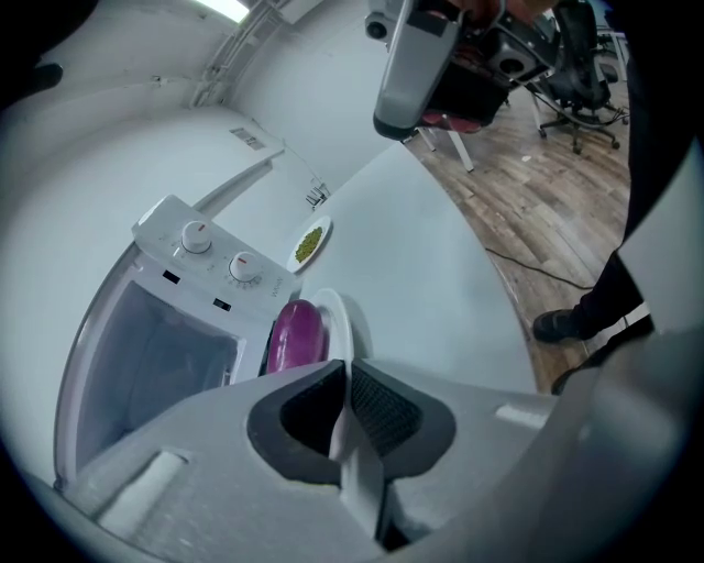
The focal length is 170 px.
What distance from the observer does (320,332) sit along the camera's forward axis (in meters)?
0.144

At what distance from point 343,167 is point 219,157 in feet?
7.075

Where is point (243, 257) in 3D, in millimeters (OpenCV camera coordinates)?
(-141, -29, 203)

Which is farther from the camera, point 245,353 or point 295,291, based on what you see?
point 295,291

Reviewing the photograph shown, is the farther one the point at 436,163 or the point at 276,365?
the point at 436,163

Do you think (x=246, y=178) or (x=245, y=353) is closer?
(x=245, y=353)

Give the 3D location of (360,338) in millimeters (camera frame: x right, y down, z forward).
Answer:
(11, 52, 141)

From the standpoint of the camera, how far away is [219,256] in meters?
0.192

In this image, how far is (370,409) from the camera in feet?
0.262

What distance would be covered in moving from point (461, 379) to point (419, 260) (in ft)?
0.318

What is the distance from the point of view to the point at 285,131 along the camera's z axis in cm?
230.5

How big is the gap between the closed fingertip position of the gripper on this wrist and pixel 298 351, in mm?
55

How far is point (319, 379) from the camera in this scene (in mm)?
80

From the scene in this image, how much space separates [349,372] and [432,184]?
0.215m

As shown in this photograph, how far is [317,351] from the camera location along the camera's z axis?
135mm

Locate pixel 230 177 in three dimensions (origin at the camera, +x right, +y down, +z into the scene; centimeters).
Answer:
(-128.8, -111.3, 143.0)

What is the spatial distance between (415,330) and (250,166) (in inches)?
100.34

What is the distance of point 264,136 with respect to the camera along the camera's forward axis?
2178 mm

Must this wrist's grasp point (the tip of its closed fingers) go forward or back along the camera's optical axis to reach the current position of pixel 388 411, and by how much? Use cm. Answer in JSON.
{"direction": "back", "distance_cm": 4.4}

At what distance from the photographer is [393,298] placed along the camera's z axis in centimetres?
13.7

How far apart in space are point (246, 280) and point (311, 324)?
130 mm

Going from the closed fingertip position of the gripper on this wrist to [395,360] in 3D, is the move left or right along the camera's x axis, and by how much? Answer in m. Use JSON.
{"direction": "right", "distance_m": 0.025}

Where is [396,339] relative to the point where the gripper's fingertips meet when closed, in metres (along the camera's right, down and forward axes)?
(0.028, -0.009, 0.006)

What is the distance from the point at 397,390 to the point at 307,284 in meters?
0.235

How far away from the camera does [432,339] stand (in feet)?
0.320

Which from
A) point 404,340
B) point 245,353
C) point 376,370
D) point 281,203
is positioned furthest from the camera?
point 281,203

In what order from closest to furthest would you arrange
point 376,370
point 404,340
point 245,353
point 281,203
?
point 376,370 < point 404,340 < point 245,353 < point 281,203
